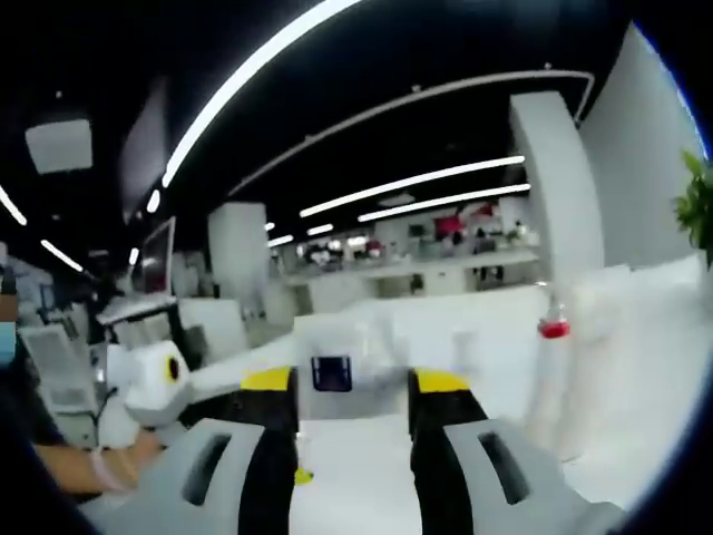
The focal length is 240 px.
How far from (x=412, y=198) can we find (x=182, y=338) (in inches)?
186.21

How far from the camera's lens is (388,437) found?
9.17 inches

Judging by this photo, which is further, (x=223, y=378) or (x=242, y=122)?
(x=242, y=122)

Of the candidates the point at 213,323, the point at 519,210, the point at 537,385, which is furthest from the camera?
the point at 519,210

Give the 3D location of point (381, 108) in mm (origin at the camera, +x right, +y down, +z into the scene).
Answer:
(317, -1826, 2292)

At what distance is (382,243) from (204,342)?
390.0 cm

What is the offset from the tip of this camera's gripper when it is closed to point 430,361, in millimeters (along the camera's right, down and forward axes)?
(139, 132, 294)

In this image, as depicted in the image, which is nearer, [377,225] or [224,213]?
[224,213]

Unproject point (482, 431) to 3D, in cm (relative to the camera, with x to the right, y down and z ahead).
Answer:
(4.1, 5.3, 5.3)

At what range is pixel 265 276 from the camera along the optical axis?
4214mm

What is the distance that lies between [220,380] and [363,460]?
38.5 cm

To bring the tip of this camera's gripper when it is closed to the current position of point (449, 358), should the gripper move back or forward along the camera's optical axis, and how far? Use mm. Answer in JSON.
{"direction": "forward", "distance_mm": 289}

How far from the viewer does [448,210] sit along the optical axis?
450.4 centimetres

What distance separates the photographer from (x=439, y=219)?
4.569 m

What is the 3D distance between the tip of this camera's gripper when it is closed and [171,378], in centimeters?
17.8

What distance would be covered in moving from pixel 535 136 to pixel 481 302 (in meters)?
2.306

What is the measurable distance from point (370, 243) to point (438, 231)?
1.433 metres

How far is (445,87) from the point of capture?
1810 millimetres

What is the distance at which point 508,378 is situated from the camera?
0.936ft

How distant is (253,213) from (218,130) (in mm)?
1992

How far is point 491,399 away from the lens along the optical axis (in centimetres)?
25.1

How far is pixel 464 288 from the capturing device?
215.6 cm

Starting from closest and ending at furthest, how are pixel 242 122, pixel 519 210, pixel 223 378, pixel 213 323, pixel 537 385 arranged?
pixel 537 385 < pixel 223 378 < pixel 213 323 < pixel 242 122 < pixel 519 210

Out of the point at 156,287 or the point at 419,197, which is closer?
the point at 156,287

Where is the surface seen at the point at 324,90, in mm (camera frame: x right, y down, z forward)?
(-328, -1961, 2100)

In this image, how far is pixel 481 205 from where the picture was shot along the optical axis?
4187 mm

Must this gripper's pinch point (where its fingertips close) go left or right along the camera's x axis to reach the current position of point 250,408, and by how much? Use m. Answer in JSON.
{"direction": "left", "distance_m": 0.049}
